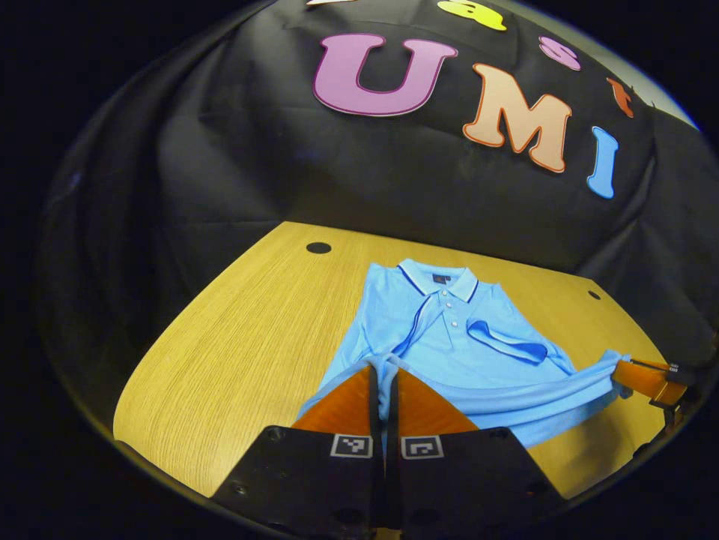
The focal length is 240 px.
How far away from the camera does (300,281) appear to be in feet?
1.225

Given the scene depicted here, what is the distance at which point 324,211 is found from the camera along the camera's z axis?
0.565 m

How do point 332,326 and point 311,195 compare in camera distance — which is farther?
point 311,195

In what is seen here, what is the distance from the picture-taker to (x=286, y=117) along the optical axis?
43.5cm

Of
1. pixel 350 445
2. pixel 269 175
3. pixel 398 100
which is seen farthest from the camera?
pixel 269 175

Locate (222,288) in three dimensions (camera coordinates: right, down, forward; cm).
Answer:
(-21.1, 3.0, 32.6)

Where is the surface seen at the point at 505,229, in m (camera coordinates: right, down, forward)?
(0.373, -0.122, 0.530)

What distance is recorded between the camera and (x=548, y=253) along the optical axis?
0.539 metres

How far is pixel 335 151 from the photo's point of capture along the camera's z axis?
19.02 inches

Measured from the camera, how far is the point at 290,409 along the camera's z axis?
7.27 inches

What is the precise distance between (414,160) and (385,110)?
0.499 feet

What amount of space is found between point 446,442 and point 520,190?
24.83 inches

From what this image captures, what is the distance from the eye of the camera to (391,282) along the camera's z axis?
1.306ft

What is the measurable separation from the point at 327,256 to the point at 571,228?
2.234 ft

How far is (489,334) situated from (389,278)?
0.195 meters

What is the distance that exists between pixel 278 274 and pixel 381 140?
1.259 ft

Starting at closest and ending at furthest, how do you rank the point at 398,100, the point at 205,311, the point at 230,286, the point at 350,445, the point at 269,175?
the point at 350,445
the point at 205,311
the point at 230,286
the point at 398,100
the point at 269,175

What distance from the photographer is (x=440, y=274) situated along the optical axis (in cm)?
43.9

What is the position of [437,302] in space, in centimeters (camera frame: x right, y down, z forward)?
(12.0, 5.7, 35.3)

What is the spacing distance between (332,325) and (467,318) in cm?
20.2

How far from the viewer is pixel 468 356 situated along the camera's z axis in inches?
10.32

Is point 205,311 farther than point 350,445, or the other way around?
point 205,311
